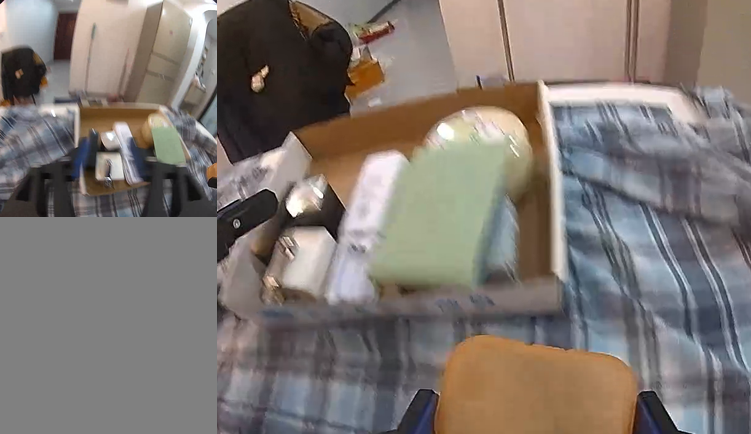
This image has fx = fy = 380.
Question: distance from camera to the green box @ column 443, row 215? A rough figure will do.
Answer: approx. 21 centimetres

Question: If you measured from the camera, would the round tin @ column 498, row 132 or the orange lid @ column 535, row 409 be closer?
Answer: the orange lid

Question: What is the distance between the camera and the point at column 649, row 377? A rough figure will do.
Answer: approx. 18 centimetres

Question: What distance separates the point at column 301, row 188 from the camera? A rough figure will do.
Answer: approx. 28 centimetres

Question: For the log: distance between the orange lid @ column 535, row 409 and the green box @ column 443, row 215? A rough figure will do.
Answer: approx. 13 centimetres

